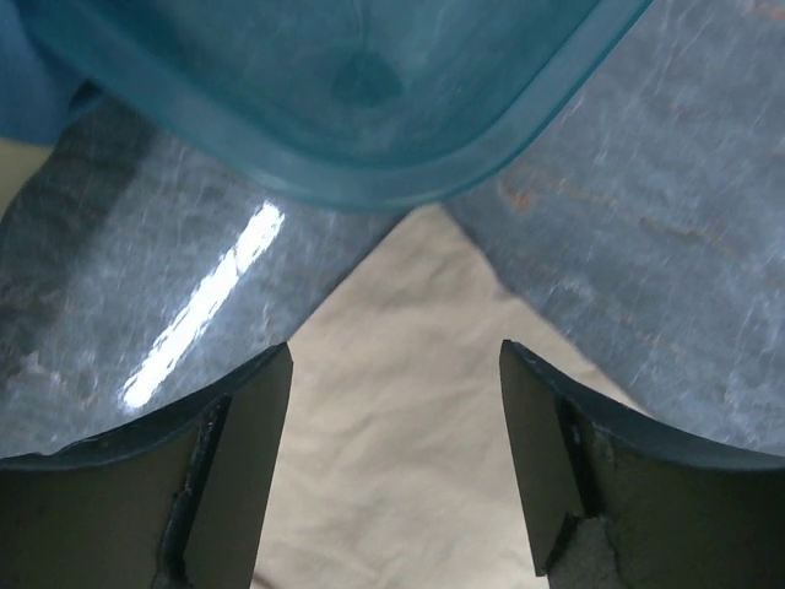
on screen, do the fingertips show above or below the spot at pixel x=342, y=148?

below

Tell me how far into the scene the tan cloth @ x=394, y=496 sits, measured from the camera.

10.1 in

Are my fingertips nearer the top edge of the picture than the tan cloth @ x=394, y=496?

yes

